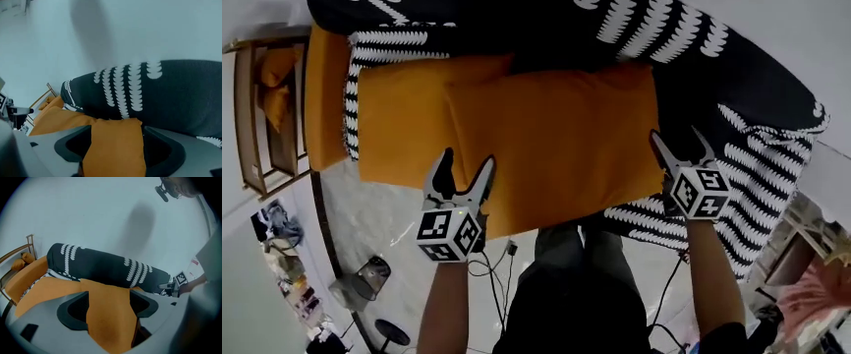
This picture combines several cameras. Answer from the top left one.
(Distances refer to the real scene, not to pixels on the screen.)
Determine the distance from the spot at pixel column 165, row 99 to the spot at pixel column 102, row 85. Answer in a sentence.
The direct distance between the spot at pixel column 165, row 99 and the spot at pixel column 102, row 85 works out to 27.0 centimeters.
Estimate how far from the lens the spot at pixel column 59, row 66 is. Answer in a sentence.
The spot at pixel column 59, row 66 appears at a camera distance of 67.9 centimeters.
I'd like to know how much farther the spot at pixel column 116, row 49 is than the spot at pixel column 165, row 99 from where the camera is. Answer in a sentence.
Relative to the spot at pixel column 165, row 99, the spot at pixel column 116, row 49 is further back by 8.1 centimeters.
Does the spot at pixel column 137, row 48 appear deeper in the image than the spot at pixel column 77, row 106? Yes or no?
no
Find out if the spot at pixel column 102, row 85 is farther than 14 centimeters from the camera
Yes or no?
yes
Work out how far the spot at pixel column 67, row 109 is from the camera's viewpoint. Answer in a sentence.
Seen from the camera, the spot at pixel column 67, row 109 lies at a depth of 77.3 centimeters.
